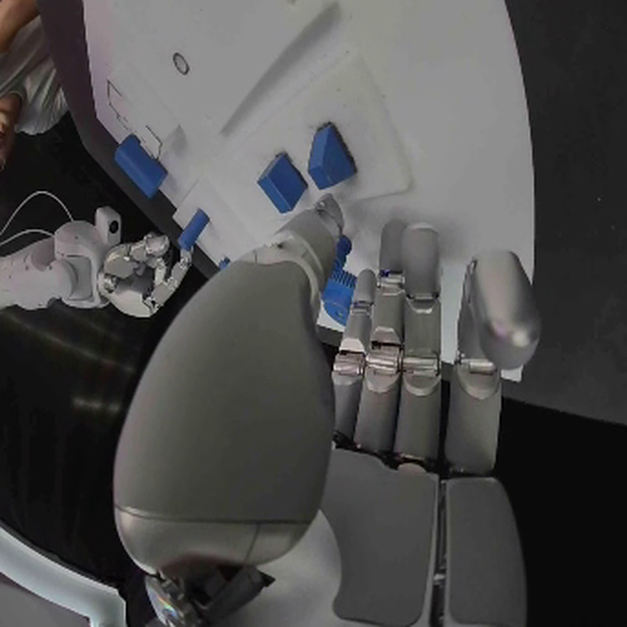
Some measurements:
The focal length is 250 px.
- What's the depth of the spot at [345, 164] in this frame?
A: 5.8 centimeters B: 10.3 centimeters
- B
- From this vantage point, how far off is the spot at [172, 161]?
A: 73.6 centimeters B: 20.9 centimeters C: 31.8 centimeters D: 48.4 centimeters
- B
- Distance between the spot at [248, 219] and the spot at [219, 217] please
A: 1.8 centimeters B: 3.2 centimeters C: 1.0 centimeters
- B
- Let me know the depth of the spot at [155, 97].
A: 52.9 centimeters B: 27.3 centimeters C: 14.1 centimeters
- C
